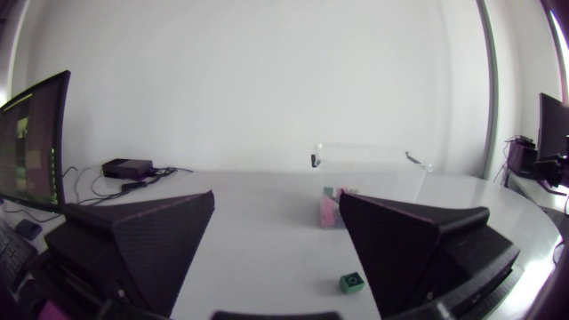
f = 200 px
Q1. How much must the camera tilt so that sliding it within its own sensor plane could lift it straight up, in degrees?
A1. 17

